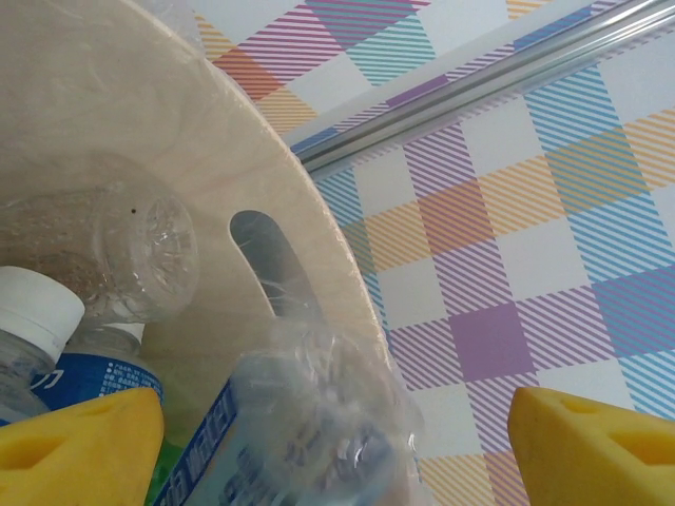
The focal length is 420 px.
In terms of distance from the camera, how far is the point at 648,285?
1.529 feet

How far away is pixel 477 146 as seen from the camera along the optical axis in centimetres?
57.8

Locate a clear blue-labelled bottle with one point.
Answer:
(307, 432)

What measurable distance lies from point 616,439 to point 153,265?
158 millimetres

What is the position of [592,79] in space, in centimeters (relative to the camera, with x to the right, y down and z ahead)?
(33.0, -22.2, 51.9)

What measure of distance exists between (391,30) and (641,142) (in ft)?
1.064

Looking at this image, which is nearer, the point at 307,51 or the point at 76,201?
the point at 76,201

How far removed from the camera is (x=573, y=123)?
0.524 meters

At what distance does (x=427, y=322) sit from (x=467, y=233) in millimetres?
135

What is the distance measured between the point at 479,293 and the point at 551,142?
21.7cm

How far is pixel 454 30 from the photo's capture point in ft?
1.573

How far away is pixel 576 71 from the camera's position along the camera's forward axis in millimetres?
528

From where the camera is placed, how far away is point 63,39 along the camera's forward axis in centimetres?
12.1

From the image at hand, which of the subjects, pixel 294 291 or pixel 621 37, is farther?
pixel 621 37

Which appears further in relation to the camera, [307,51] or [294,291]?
[307,51]

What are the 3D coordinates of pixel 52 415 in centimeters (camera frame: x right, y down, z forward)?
(-5.2, 3.0, 7.6)

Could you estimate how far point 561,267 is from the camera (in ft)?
1.673

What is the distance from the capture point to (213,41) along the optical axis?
429 mm
